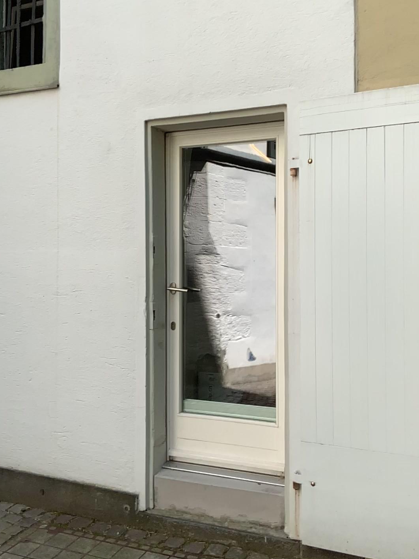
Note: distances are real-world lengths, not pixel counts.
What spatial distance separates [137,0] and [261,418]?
233 centimetres

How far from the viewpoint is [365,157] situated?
2.77m

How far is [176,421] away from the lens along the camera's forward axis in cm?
345

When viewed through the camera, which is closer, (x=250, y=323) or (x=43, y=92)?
(x=43, y=92)

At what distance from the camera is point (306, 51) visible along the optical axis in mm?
2948

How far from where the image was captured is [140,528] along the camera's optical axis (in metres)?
3.25

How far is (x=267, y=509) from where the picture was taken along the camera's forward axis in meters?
3.11

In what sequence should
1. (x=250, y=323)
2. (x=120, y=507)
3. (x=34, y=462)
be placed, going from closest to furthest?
(x=120, y=507)
(x=34, y=462)
(x=250, y=323)

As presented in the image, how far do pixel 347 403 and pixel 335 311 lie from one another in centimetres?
41

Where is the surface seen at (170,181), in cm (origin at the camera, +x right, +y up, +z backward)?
(-21, 54, -343)

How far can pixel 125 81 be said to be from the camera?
337cm

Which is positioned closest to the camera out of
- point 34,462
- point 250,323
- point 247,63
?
point 247,63

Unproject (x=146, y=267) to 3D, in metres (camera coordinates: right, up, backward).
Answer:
(-0.33, 0.06, -3.35)

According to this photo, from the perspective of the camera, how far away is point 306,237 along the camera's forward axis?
2899 millimetres

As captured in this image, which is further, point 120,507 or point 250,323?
point 250,323

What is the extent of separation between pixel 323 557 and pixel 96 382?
1.45 m

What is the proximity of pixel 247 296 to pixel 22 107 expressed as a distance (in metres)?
1.98

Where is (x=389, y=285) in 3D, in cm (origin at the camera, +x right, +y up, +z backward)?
(78, -2, -273)

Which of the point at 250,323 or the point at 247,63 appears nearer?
the point at 247,63

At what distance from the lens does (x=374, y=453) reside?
2.77m

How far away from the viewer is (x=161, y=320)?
3.34m

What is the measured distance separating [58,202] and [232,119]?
3.68 feet

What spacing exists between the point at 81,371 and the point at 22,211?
100 cm
